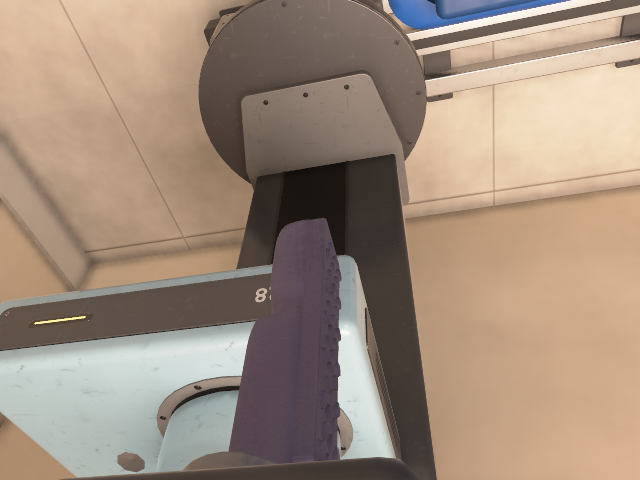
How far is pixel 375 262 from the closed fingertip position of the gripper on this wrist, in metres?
0.702

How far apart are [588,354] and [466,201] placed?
0.530 meters

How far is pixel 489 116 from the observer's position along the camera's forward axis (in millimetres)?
1261

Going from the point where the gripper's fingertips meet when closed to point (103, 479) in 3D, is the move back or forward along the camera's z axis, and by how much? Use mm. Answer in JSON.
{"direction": "back", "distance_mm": 79}

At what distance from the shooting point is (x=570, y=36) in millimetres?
1128

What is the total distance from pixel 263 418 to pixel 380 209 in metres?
0.844

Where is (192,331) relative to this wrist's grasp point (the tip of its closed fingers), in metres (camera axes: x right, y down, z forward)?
(-0.097, 0.066, 0.263)

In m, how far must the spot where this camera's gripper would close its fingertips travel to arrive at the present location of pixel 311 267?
0.018

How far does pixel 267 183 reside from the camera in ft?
3.455

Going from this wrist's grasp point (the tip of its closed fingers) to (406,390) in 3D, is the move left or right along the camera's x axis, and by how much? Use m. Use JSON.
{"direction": "right", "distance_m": 0.102}

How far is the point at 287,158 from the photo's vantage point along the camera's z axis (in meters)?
1.049

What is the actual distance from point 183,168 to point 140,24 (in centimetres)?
37.8

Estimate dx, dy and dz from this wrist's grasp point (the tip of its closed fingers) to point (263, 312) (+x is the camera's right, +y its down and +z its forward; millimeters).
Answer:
(-45, 52, 259)

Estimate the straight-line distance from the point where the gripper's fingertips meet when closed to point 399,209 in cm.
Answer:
79.4

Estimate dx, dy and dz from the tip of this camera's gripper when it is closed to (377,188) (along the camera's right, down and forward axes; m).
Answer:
(0.102, -0.095, 0.840)

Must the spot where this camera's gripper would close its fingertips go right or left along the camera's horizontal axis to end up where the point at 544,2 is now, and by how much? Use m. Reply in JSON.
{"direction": "right", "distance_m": 0.203}

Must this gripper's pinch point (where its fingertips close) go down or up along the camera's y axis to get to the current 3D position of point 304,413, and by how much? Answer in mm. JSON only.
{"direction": "down", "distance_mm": 26}

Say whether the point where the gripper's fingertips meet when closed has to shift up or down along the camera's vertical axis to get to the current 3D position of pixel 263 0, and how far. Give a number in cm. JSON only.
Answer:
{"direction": "up", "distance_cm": 40.2}

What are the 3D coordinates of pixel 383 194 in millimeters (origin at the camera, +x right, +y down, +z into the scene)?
(115, -82, 941)

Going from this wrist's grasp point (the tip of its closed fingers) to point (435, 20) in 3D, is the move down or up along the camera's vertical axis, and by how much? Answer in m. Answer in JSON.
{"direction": "up", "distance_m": 0.207}
